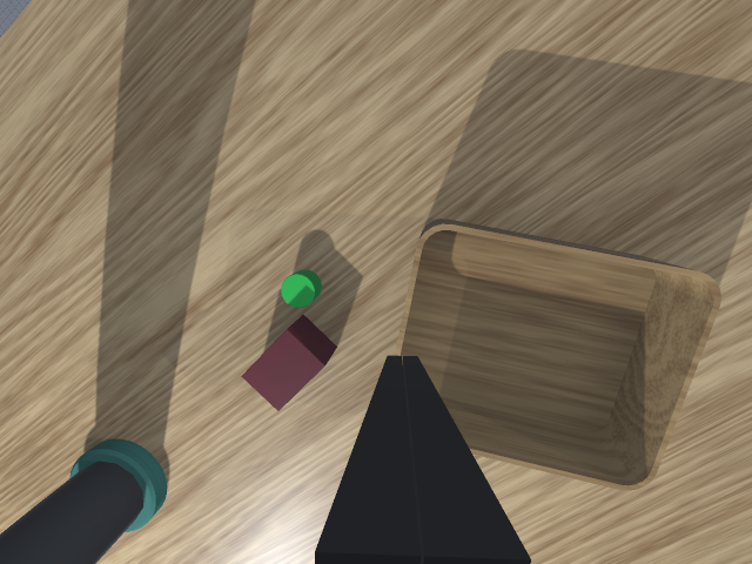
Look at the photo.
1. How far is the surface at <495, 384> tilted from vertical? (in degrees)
90°
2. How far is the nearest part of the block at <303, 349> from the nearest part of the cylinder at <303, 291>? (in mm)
11 millimeters
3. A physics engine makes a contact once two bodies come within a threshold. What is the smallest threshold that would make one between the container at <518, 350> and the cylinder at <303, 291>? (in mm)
71 millimeters
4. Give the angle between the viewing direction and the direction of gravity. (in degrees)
14°
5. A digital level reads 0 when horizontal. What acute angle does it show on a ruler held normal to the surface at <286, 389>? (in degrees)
90°
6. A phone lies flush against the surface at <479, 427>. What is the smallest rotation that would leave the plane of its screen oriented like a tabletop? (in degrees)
90°
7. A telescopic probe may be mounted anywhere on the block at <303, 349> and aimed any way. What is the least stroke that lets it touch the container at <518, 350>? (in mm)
50 millimeters
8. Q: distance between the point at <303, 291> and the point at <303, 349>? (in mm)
45 millimeters
